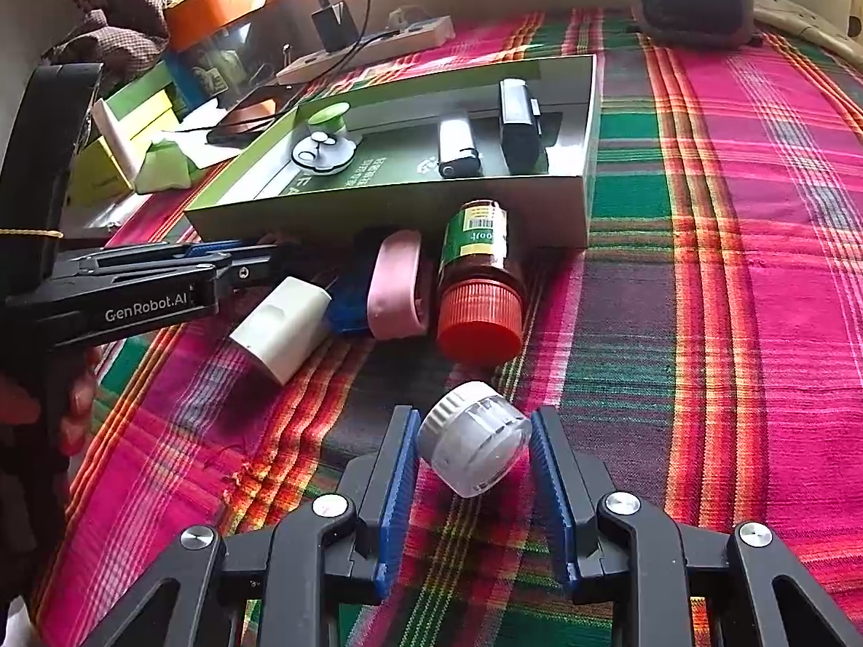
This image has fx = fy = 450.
Question: Tracing a straight line with your finger from the white block located at [284, 329] toward the small white capped bottle located at [473, 445], do you move left or right?
Answer: Right

Question: If a robot cleared objects in order of distance from the camera, nearest first, would the small white capped bottle located at [473, 445] be cleared before the white block located at [284, 329]?
Answer: Yes

Question: Looking from the camera, on which side of the red cap located at [481, 285] would you find the white block located at [284, 329], left or right?
Answer: Left

Question: Is the plaid cloth located at [801, 256] closer to the image's right edge than to its left edge?
Answer: Yes

